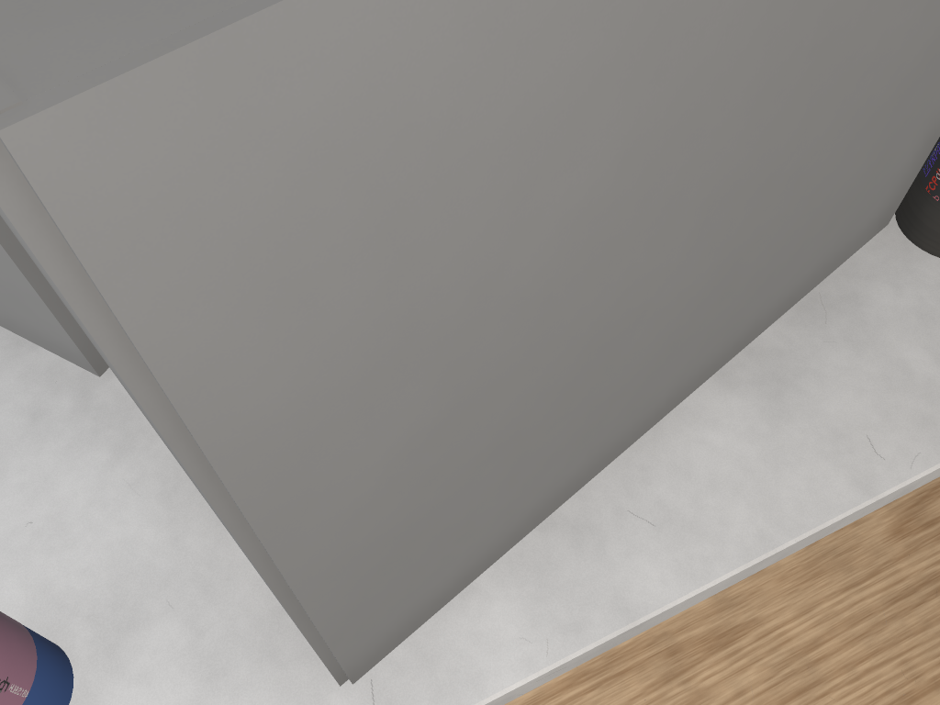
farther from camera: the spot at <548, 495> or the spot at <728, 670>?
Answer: It's the spot at <728, 670>.
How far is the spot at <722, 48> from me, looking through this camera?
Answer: That's 0.240 m.
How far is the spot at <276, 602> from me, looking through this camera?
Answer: Looks like 0.425 m.
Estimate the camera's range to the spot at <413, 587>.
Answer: Maybe 0.367 m.
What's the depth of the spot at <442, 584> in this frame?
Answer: Roughly 0.395 m.
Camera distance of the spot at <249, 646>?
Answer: Around 0.413 m.
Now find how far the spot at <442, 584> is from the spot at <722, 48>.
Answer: Just about 0.275 m.
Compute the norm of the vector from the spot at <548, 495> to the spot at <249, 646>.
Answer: Estimated: 0.175 m.
